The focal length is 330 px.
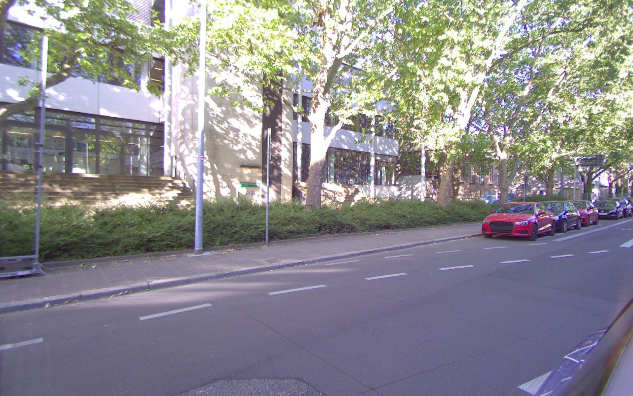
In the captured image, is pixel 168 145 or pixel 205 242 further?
pixel 168 145

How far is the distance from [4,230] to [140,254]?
2.33 m

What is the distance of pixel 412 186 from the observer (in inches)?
1723

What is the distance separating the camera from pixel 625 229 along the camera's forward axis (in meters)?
15.6

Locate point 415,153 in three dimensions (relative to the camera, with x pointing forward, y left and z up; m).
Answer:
(38.75, -12.26, 4.66)

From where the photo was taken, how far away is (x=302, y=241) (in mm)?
10062

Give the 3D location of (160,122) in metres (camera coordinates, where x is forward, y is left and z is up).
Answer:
(19.46, 9.03, 4.12)

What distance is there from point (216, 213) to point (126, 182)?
7.45 meters

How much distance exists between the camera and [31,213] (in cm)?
711

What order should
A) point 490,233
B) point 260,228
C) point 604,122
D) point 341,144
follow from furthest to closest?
point 604,122, point 341,144, point 490,233, point 260,228

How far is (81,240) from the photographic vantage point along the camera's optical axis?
6.74 m

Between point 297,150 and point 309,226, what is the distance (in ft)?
37.9

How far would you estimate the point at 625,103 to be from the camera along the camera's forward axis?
25185mm

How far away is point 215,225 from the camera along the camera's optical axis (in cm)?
905

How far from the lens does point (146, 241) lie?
7.55 metres

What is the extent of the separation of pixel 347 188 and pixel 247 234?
48.4ft

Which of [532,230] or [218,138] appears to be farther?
[218,138]

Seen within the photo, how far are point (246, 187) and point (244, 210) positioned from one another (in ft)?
26.8

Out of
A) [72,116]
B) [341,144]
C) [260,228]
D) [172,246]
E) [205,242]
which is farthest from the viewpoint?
[341,144]

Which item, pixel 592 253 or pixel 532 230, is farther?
pixel 532 230

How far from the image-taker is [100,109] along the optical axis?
17.6 meters

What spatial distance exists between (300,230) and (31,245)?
6.41 meters

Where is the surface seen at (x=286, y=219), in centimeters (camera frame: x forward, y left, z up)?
(1041, 84, -76)
